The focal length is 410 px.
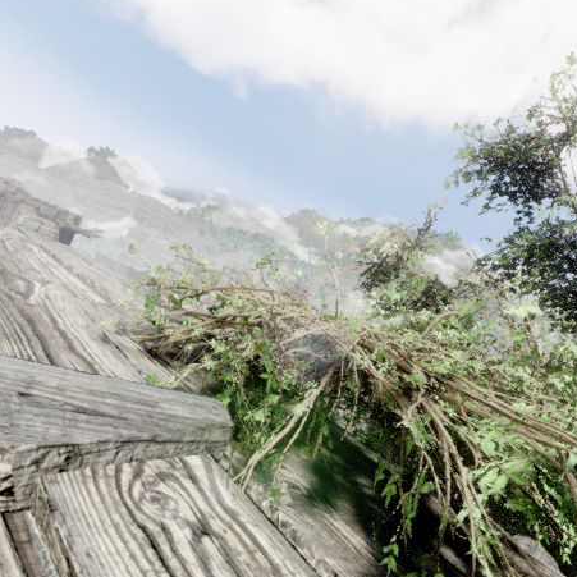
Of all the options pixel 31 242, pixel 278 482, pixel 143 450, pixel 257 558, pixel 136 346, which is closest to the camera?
pixel 257 558

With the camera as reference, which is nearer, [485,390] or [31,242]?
[485,390]

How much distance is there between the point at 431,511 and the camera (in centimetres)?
179

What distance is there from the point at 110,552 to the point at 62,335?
1193 millimetres

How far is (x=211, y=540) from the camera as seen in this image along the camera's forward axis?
1045 mm

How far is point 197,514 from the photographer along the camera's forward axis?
3.66ft

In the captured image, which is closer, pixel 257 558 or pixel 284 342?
pixel 257 558

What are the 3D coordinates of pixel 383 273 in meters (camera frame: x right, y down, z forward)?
(2.07, -0.33, 8.64)

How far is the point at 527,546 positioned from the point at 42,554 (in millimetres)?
1996

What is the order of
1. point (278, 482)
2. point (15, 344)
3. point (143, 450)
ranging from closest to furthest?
1. point (143, 450)
2. point (278, 482)
3. point (15, 344)

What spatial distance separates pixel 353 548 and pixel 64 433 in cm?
90

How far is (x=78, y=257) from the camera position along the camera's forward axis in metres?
4.68

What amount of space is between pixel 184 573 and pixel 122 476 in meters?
0.33

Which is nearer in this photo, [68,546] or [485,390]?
[68,546]

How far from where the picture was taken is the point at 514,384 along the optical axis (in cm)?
162

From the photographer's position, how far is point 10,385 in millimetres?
1247

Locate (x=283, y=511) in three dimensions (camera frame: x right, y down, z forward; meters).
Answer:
(-0.01, 0.69, 1.30)

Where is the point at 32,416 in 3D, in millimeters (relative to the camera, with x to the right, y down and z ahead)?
(-647, 327, 1122)

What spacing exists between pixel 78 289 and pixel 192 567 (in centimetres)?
290

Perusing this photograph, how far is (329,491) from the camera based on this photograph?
5.21 feet

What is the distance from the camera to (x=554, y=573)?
1.64 meters

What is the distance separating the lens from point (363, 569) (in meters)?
1.19

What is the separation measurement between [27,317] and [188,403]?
879 mm
